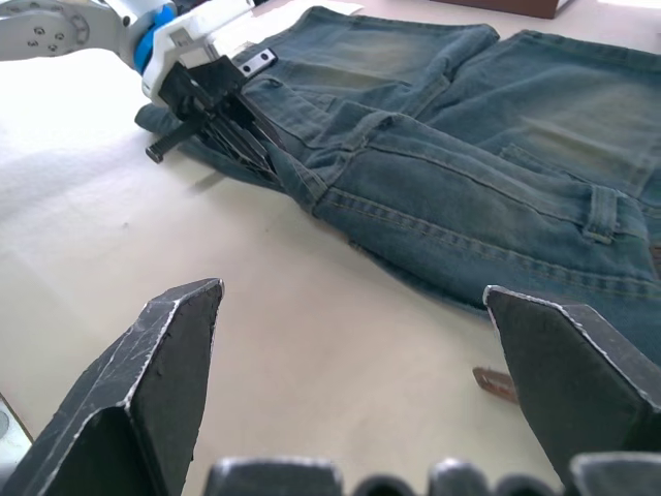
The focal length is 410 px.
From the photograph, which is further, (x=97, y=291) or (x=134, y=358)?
(x=97, y=291)

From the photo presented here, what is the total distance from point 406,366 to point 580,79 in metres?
0.33

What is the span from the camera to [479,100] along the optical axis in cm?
35.6

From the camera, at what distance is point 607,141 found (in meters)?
0.31

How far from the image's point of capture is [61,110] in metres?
0.43

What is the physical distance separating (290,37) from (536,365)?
0.52 meters

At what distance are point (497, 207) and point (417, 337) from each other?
10.0cm

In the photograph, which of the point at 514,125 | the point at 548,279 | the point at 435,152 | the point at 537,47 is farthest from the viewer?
the point at 537,47

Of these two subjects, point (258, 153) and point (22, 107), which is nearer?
point (258, 153)

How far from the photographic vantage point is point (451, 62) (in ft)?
1.32

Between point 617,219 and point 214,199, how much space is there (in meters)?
0.27

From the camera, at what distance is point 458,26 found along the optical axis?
1.566 feet

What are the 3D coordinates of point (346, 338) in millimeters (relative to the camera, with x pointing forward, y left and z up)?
(217, -8, -47)

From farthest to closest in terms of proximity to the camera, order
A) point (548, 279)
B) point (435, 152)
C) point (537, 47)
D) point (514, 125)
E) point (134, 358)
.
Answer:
point (537, 47) > point (514, 125) > point (435, 152) > point (548, 279) > point (134, 358)

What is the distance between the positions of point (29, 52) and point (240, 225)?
207 mm

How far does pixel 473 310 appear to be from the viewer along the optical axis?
0.22 meters

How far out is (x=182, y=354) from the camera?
75 millimetres

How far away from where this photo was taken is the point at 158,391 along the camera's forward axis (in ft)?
0.21

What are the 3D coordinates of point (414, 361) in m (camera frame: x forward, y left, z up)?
(0.205, -0.042, -0.056)

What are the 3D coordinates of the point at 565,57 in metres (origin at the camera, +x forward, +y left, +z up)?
(0.401, -0.236, 0.193)

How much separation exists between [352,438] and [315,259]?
11.1 centimetres

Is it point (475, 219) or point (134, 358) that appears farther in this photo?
point (475, 219)

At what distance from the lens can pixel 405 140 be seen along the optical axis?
28.7 cm
